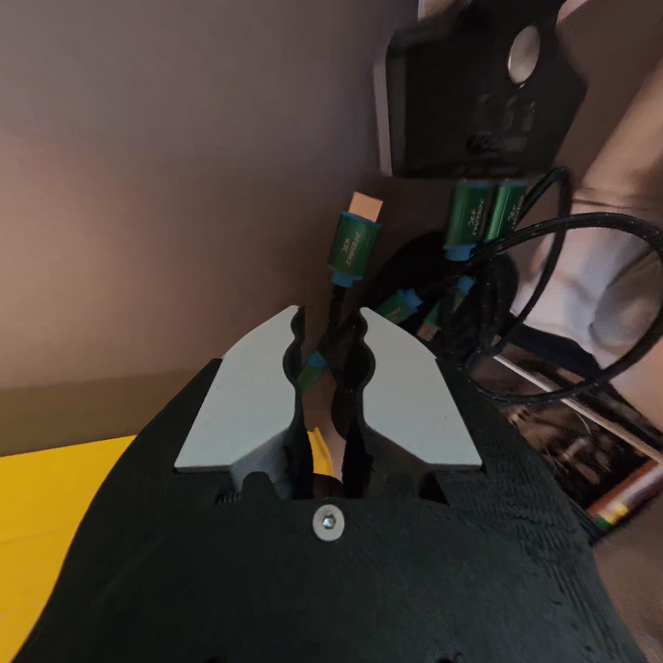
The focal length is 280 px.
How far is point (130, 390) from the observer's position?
153 millimetres

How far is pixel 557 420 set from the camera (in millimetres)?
1623

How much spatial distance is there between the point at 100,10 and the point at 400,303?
0.507 ft

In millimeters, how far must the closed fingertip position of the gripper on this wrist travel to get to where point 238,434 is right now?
85

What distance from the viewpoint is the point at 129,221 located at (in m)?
0.116

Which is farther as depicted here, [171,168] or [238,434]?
[171,168]

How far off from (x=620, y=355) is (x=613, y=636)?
0.841ft

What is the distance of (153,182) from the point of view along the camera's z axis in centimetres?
11.2

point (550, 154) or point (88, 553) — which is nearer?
point (88, 553)

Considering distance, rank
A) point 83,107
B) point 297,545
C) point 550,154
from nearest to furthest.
point 297,545 < point 83,107 < point 550,154

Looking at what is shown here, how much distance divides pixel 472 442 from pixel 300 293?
0.391 feet

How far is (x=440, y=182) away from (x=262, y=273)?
0.114 metres

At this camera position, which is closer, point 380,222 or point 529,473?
point 529,473

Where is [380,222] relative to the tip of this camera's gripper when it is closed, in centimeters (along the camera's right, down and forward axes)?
(2.8, -5.2, 1.5)

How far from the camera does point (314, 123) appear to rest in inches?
4.82

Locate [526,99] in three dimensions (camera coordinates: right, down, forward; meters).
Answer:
(0.072, -0.086, 0.103)

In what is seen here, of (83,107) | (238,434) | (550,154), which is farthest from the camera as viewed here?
(550,154)

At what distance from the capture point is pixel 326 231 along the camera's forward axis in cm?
14.9

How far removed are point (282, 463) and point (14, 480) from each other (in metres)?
0.158

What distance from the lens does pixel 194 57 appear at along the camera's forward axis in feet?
0.325

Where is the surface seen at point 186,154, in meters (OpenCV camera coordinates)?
(-0.058, -0.071, 0.112)

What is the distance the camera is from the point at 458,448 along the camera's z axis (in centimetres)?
6.6

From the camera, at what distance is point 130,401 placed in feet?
0.512

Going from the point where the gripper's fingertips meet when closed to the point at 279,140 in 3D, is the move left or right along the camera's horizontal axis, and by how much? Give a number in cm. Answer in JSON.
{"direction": "left", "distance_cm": 2.2}

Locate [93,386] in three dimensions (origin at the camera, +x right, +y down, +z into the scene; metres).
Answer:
(-0.123, 0.029, 0.144)

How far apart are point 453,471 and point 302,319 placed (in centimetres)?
7.9

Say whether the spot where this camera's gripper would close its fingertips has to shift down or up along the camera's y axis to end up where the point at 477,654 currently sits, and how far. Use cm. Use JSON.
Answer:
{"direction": "down", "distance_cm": 5.2}
